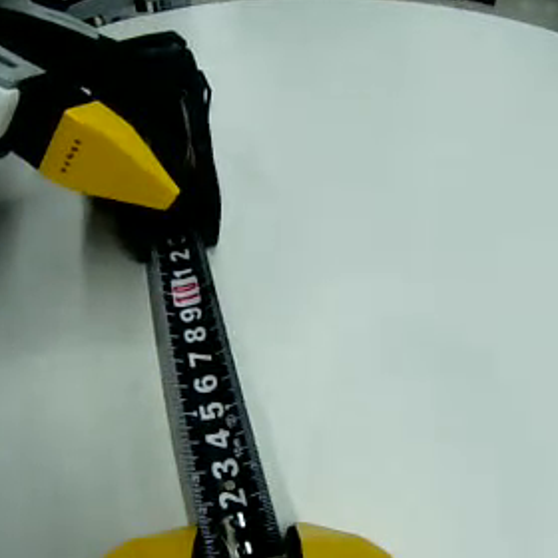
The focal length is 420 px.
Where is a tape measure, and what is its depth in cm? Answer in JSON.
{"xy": [218, 463], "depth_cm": 12.5}
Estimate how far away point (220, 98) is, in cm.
26.9
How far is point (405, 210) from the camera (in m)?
0.20
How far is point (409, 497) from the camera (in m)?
0.13
